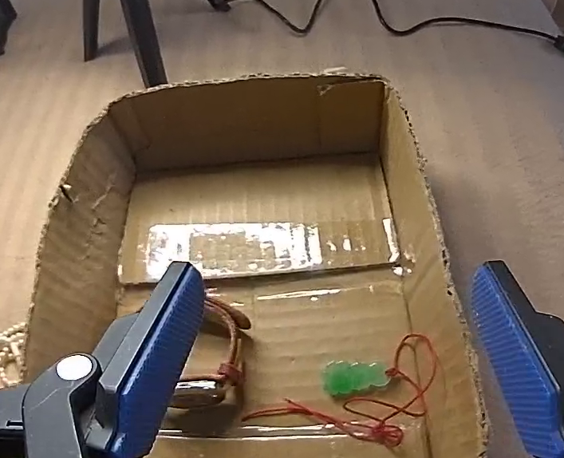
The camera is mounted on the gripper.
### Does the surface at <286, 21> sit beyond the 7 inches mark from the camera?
yes

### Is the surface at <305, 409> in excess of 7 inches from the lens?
yes

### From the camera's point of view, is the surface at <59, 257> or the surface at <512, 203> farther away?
the surface at <512, 203>

